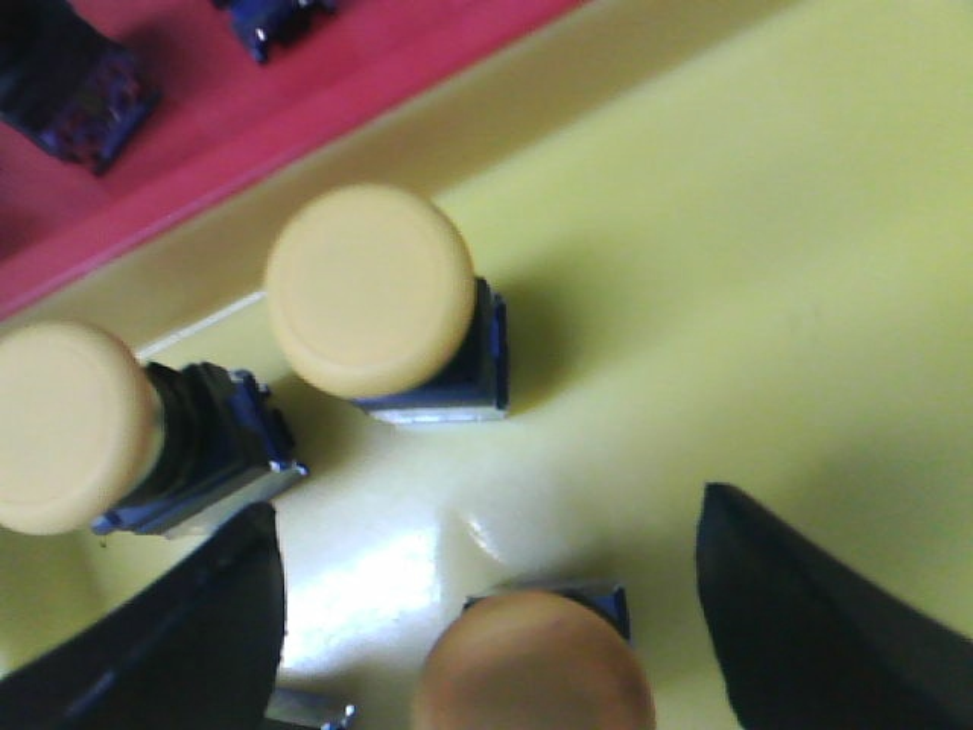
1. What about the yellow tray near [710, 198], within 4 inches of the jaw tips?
no
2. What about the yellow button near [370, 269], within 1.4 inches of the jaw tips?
no
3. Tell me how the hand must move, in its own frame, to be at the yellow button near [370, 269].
left 0.9 inches, then up 1.5 inches, then forward 1.3 inches
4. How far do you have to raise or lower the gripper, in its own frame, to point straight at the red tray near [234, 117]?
up 2.2 inches
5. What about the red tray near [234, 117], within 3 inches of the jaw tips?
no
